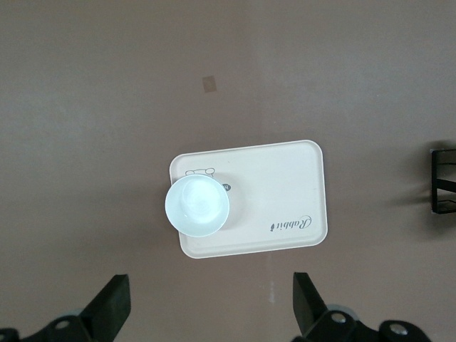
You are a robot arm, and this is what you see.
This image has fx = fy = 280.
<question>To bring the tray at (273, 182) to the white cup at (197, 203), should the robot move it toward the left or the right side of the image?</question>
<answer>left</answer>
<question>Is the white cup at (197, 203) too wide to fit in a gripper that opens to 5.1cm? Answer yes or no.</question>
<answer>Yes.</answer>
